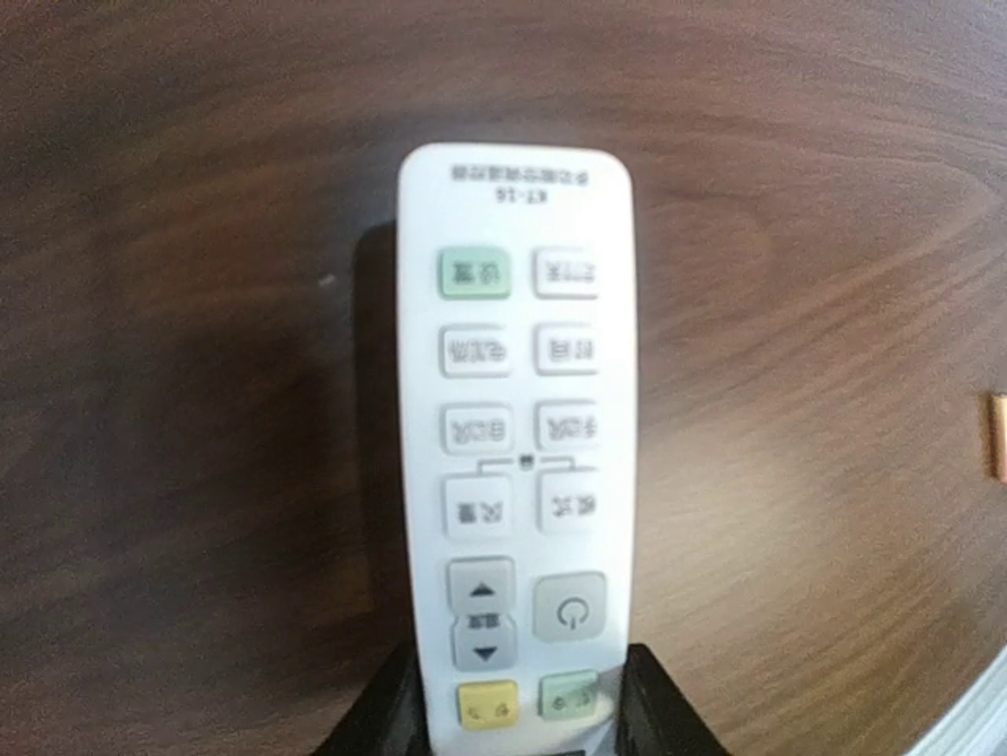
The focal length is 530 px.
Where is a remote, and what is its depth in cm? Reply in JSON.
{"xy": [515, 303], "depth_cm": 7.3}
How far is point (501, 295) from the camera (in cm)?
7.3
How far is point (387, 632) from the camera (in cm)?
11.0
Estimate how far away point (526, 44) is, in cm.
10.9
